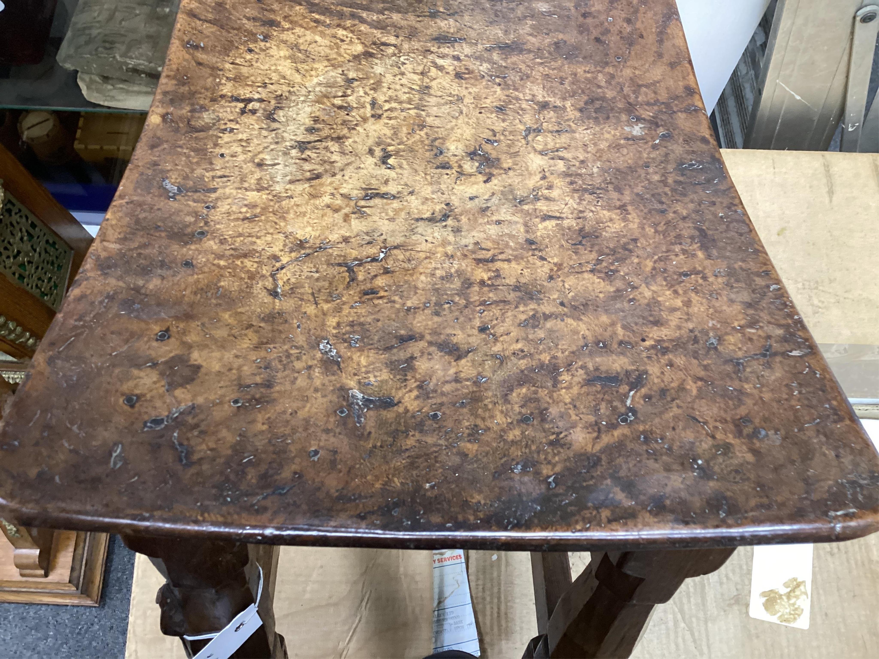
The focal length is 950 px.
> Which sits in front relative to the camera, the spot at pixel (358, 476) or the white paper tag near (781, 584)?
the spot at pixel (358, 476)
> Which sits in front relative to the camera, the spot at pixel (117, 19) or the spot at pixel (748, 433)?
the spot at pixel (748, 433)
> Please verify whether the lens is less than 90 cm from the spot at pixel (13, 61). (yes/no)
yes
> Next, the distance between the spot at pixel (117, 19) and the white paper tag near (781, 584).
56 cm
